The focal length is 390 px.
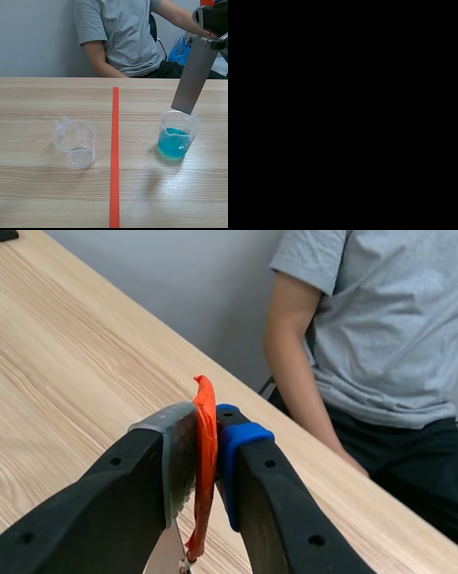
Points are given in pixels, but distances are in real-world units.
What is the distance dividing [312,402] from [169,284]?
1.503 feet

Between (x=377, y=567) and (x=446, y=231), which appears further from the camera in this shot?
(x=446, y=231)

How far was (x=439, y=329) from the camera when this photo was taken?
0.72 metres

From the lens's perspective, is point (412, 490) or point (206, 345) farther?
point (206, 345)

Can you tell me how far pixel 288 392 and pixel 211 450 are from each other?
2.118ft

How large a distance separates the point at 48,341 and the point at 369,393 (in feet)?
1.87

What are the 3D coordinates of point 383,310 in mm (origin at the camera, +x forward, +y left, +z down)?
(710, -287, -170)

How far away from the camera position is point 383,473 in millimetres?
784

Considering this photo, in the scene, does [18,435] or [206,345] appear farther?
[206,345]

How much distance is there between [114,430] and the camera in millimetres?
471

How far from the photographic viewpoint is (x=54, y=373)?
19.99 inches

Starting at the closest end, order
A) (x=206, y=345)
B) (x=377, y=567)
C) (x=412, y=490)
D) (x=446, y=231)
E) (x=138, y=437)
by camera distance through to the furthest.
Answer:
1. (x=138, y=437)
2. (x=377, y=567)
3. (x=446, y=231)
4. (x=412, y=490)
5. (x=206, y=345)

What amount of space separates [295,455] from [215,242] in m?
0.57

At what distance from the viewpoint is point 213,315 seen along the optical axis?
1.01 metres

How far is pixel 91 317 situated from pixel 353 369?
489 mm

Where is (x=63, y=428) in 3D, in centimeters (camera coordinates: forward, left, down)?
(45.8, 19.4, 3.2)

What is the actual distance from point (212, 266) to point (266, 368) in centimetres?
37.7

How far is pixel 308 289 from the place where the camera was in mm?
710

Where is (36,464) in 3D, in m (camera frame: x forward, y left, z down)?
(0.423, 0.209, 0.067)

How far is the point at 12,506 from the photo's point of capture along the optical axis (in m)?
0.39

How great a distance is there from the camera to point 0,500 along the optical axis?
1.279 ft

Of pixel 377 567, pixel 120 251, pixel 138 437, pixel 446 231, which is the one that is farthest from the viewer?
pixel 120 251

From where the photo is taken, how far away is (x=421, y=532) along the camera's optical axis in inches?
18.34
